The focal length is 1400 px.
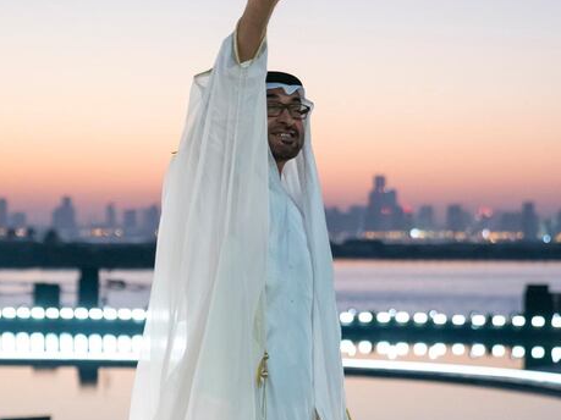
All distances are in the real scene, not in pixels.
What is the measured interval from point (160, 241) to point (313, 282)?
0.43 meters

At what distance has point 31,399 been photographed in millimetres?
12085

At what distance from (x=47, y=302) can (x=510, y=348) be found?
7566 mm

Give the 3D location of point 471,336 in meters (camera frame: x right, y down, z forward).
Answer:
(3.05, 2.02, 22.54)

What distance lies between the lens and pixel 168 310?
3.65 metres

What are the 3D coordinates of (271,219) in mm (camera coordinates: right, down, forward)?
(-23, 24, 3722)

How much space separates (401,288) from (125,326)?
166ft

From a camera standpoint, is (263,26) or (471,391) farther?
(471,391)

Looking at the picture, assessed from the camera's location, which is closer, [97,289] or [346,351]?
[346,351]

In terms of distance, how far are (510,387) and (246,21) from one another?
8.80 meters

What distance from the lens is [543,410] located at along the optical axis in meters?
10.7

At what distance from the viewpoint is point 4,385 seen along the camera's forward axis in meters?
13.1

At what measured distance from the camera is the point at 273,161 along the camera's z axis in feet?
12.5

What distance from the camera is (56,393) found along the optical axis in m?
12.4

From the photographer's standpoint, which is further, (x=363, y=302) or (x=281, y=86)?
(x=363, y=302)

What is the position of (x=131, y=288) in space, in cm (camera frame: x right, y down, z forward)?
(-628, 332, 5894)

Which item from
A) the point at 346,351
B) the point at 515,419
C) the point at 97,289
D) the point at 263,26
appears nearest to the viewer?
the point at 263,26

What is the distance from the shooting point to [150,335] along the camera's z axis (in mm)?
3703

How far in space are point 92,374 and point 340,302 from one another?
38424 millimetres

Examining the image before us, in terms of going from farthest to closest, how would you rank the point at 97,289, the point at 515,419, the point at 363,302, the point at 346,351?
the point at 363,302 > the point at 97,289 > the point at 346,351 > the point at 515,419

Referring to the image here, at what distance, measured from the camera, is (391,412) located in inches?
436

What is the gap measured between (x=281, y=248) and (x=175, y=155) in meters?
0.38

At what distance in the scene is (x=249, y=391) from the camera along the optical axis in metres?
3.51
